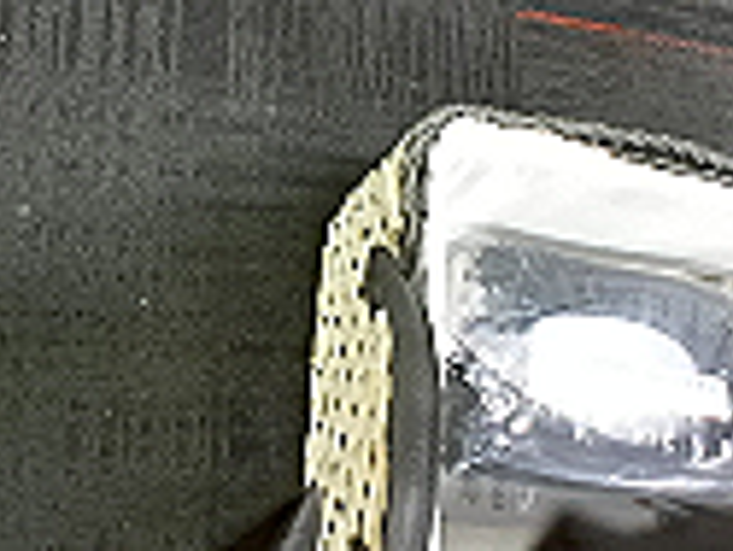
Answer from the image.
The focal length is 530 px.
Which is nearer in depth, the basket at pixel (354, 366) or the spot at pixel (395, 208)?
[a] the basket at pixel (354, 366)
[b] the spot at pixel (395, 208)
b
